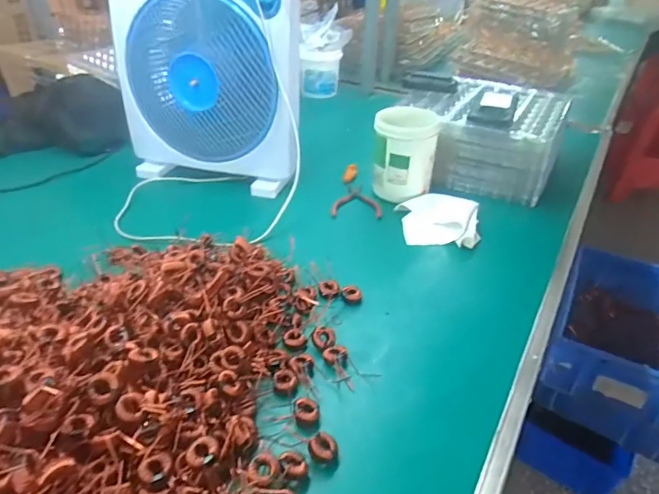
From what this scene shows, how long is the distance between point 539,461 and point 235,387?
3.269ft

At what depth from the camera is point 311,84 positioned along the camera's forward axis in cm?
124.9

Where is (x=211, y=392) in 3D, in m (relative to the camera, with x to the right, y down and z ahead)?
(-0.109, 0.134, 0.441)

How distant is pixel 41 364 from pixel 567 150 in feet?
3.006

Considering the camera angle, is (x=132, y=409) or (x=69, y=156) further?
(x=69, y=156)

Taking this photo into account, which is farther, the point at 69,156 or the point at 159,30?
the point at 69,156

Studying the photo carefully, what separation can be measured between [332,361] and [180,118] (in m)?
0.519

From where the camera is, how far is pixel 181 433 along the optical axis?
16.44 inches

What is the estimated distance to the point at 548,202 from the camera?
813 mm

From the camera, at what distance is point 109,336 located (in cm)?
48.9

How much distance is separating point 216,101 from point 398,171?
1.049ft

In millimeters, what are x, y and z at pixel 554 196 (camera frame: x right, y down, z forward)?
(387, -87, 823)

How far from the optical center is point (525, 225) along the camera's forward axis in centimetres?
76.9

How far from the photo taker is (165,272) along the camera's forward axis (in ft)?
1.883

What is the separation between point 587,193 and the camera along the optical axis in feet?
2.748

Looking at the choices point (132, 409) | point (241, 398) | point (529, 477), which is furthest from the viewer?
point (529, 477)

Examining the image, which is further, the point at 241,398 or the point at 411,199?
the point at 411,199

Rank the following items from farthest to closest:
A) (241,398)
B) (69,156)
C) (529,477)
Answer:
(529,477) → (69,156) → (241,398)

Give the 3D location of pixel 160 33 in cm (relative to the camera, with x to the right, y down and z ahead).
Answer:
(-27.1, -34.3, 76.8)

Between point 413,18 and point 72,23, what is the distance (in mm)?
1042

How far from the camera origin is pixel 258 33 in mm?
727

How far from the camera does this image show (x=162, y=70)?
0.792 metres

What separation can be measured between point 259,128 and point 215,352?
0.441m
